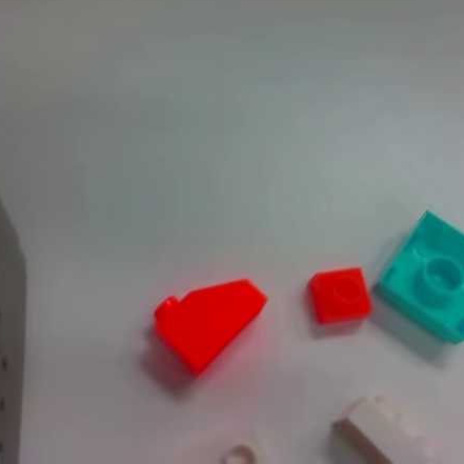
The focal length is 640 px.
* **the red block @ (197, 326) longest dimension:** 3 cm
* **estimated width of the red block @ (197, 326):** 2 cm
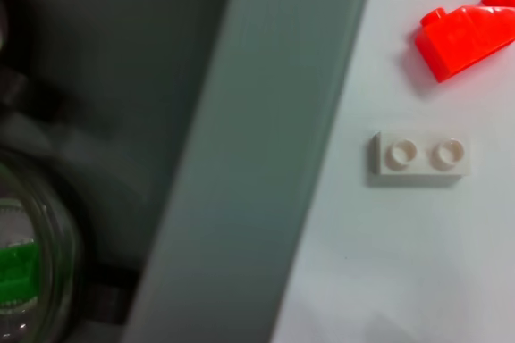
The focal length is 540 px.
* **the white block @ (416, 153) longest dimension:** 3 cm
